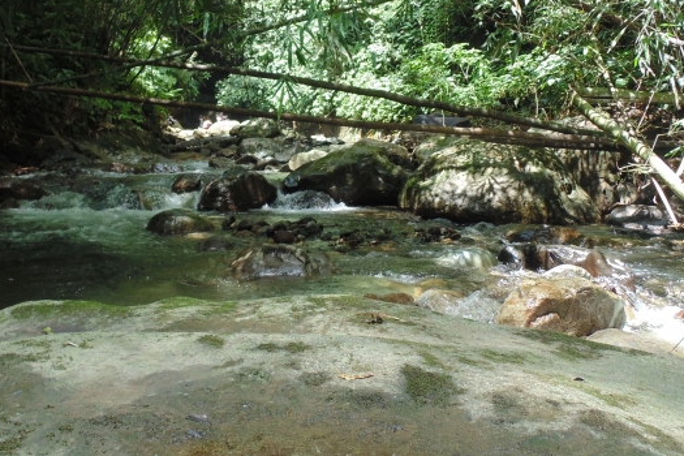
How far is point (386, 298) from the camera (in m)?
3.915
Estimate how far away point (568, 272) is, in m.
4.902
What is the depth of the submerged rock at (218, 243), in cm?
566.8
